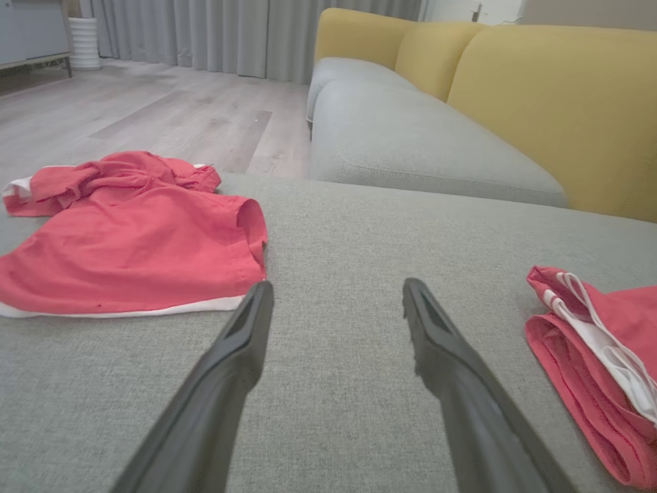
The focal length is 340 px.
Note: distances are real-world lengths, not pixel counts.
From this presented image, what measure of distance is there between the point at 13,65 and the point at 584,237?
2882mm

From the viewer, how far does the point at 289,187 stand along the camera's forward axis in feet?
1.437

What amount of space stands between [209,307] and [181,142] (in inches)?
63.11

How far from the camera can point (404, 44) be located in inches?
97.18

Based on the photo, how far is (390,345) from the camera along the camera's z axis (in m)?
0.229

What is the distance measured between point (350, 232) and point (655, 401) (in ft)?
0.845

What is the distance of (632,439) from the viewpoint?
179 mm

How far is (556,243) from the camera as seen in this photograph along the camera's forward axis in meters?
0.377

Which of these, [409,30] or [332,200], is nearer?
[332,200]

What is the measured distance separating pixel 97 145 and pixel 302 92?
2089 mm

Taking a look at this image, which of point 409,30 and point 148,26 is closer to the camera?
point 409,30

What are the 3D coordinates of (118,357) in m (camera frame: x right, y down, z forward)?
(-0.127, 0.067, 0.199)

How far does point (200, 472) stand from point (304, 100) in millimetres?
3108

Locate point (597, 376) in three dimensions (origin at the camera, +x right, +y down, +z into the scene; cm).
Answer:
(17.3, 8.3, 20.1)

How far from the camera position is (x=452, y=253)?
33.0cm

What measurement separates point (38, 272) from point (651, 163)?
93.5 cm

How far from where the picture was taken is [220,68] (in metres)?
3.517

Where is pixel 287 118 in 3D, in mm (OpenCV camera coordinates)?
(-268, -848, 2255)

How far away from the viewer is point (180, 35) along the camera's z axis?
11.024 ft

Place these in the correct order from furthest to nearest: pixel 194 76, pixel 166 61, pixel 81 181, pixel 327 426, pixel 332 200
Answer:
pixel 166 61 > pixel 194 76 > pixel 332 200 > pixel 81 181 > pixel 327 426

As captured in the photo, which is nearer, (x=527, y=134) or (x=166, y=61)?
(x=527, y=134)

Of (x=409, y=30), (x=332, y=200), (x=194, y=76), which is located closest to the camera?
(x=332, y=200)

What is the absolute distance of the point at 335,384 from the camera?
201 mm
